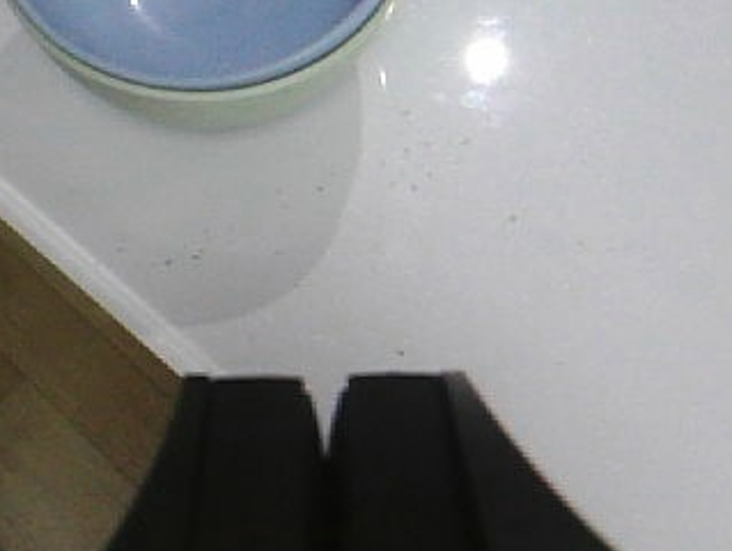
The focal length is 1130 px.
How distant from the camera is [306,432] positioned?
4.04 inches

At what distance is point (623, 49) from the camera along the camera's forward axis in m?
0.411

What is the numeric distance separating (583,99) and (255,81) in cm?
13.3

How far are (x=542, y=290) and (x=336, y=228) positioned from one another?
0.070m

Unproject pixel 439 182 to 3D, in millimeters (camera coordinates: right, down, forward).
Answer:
(25, -32, 386)

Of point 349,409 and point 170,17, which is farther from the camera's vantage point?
point 170,17

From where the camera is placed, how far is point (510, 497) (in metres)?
0.092

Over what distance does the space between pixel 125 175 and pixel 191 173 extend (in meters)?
0.023

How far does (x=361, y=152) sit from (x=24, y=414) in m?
0.886

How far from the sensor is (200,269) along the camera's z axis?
0.368 metres

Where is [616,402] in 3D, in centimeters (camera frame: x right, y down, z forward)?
(7.7, 3.9, 36.2)

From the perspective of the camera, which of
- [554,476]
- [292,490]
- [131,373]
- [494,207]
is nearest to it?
[292,490]

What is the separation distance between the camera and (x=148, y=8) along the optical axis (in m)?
0.392

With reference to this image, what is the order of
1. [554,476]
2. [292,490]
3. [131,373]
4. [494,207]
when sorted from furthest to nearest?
[131,373], [494,207], [554,476], [292,490]

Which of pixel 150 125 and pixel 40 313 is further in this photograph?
pixel 40 313

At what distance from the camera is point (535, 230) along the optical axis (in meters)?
0.382

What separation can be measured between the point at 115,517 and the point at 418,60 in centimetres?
86.0

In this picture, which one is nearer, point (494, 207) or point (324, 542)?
point (324, 542)

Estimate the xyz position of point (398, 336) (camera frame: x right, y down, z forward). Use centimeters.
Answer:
(1.0, 1.9, 36.5)

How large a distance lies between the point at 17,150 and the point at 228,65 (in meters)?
0.078

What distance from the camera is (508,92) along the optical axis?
40.1 centimetres

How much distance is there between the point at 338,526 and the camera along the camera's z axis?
0.097m

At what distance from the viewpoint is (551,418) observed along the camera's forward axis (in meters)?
0.359
